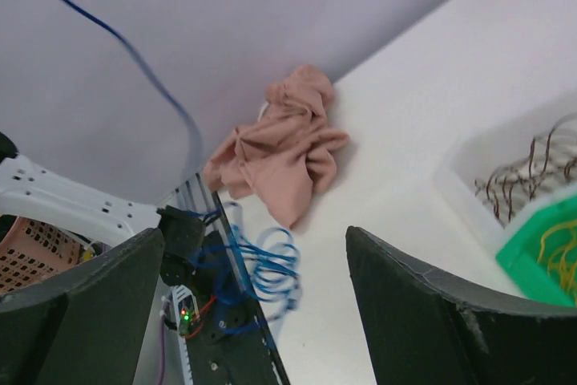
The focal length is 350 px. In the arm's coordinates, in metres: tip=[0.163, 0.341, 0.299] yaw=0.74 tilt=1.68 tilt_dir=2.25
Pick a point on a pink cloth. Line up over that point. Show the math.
Pink cloth: at (272, 162)
Where the gripper would land: below the image
Offset right in the image: about -0.101 m
Offset up in the image: about 0.361 m
Image right, in the arm's axes = (cos(yaw), sin(yaw)) = (cos(0.74), sin(0.74)) = (0.738, 0.674)
Image up, in the arm's axes = (-sin(yaw), cos(yaw)) = (-0.674, 0.738)
Move = offset right * image right + offset up * image up = -0.101 * (0.738, 0.674) + 0.361 * (-0.674, 0.738) = (-0.318, 0.198) m
Target = tip + move = (0.163, 0.341) + (-0.318, 0.198) = (-0.155, 0.539) m
Distance to move = sqrt((-0.318)^2 + 0.198^2) = 0.375 m
Lined up already (within 0.02 m)? 0.375 >= 0.02, so no
